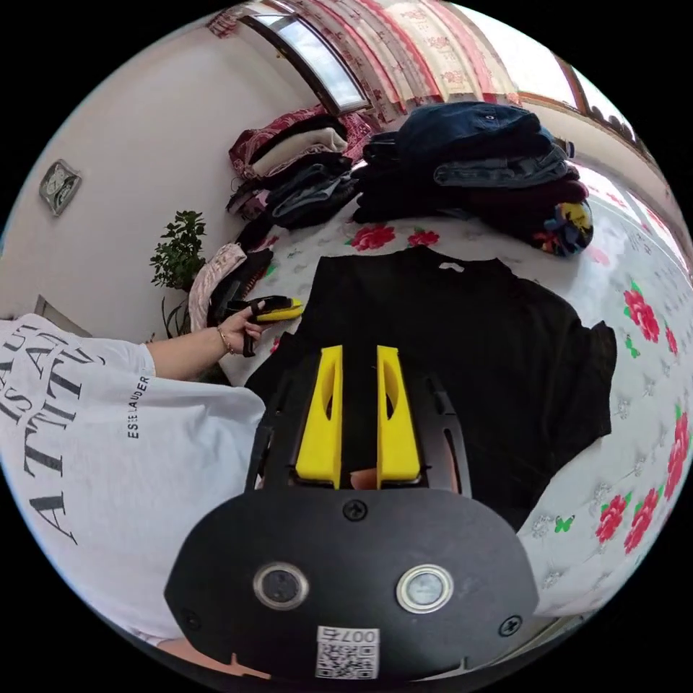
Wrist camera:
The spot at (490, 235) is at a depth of 44 cm.
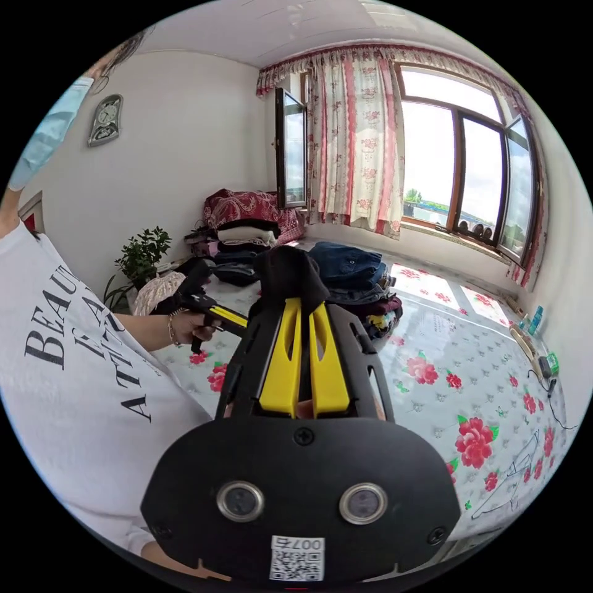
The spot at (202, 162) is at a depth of 152 cm.
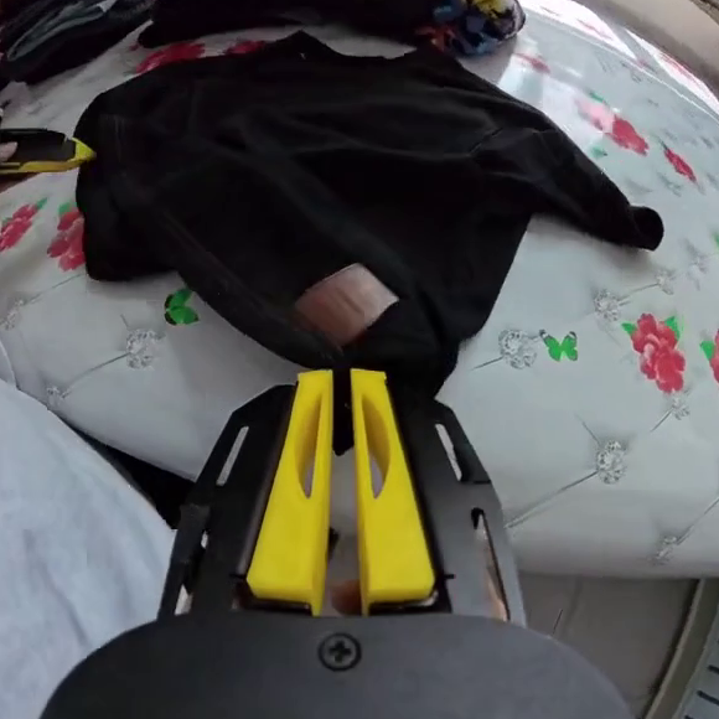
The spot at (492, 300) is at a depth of 32 cm.
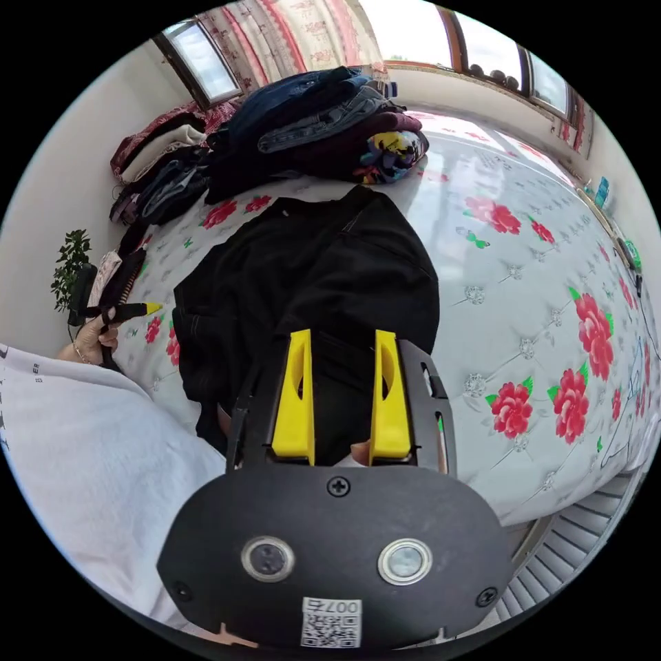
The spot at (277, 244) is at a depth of 40 cm.
